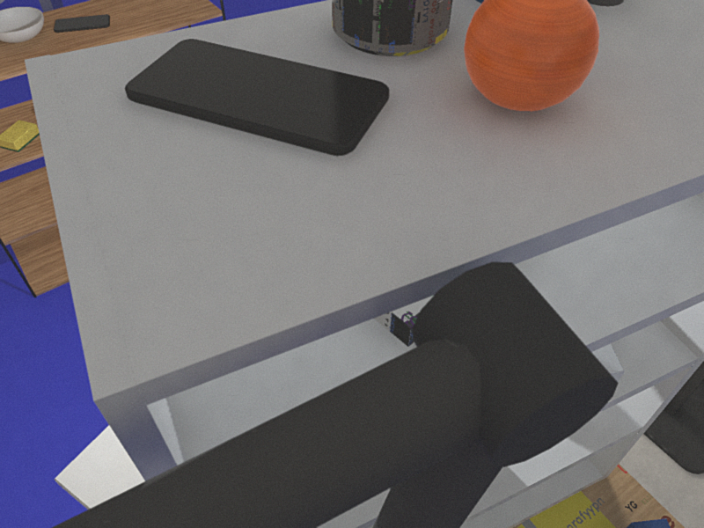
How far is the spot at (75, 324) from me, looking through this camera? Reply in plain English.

I'd estimate 195.7 cm.

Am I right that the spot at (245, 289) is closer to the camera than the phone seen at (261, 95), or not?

yes

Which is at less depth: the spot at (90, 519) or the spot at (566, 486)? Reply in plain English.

The nearer one is the spot at (90, 519).

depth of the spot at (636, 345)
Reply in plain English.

62.4 cm or so.

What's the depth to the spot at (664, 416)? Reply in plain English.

It's 91.7 cm away.

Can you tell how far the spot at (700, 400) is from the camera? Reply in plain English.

The spot at (700, 400) sits about 93.6 cm away.

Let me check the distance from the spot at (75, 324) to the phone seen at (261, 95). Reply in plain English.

They're about 183.6 cm apart.

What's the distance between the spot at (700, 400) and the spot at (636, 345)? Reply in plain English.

Straight line: 42.2 cm.

